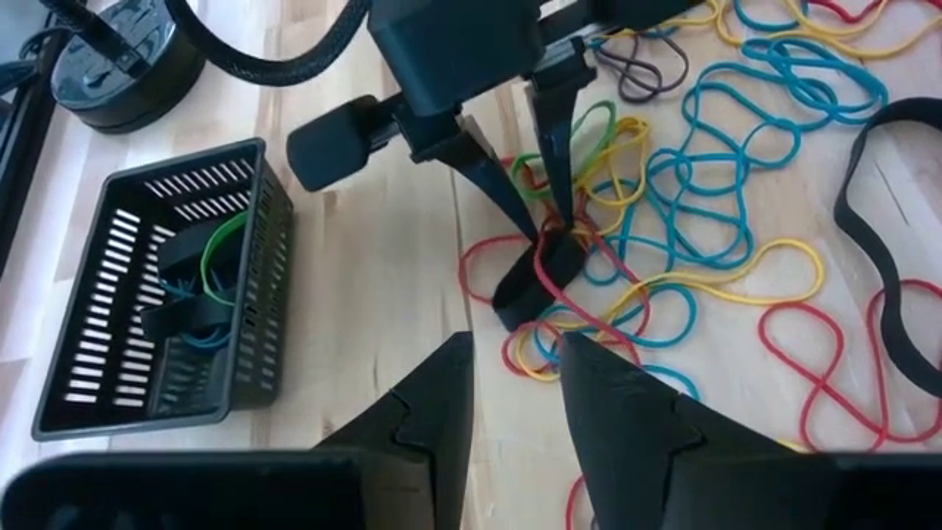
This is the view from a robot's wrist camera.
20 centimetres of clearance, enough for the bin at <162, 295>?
yes
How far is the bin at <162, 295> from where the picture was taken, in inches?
Maybe 11.8 inches.
